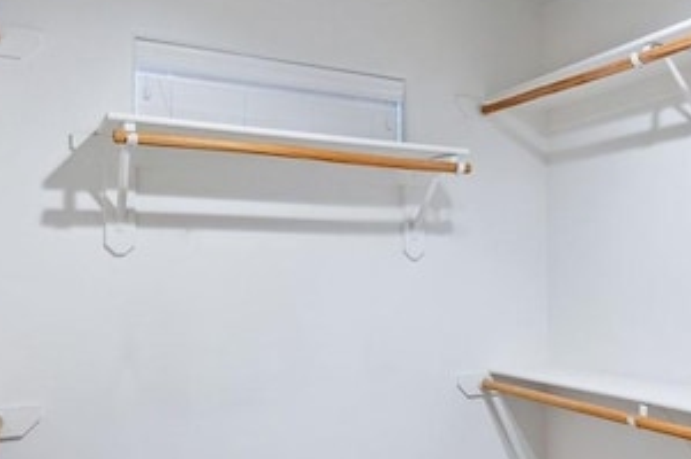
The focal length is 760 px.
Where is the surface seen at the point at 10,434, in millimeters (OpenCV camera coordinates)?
(-885, 556, 2122)

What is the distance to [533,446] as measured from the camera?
278 centimetres

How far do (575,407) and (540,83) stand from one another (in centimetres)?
105

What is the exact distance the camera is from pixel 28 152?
7.28 ft

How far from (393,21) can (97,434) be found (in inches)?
64.5

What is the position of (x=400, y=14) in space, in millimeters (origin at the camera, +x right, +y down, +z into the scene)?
(203, -736, 2728)

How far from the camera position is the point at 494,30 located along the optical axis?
2.88m

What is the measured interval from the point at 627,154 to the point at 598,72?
37 cm

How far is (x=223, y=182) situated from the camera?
7.87ft

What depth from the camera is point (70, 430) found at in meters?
2.19

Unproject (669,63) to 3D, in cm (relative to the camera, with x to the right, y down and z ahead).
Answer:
(90, -46, 208)

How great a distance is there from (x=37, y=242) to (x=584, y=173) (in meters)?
1.77

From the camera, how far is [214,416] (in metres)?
2.34

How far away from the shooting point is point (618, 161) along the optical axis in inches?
98.9

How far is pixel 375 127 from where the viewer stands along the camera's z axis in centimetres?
266

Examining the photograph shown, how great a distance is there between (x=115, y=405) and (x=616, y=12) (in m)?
2.04

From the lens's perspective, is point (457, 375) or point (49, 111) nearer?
point (49, 111)

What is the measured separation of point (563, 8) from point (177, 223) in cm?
163

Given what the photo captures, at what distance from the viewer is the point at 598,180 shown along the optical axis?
2609 mm
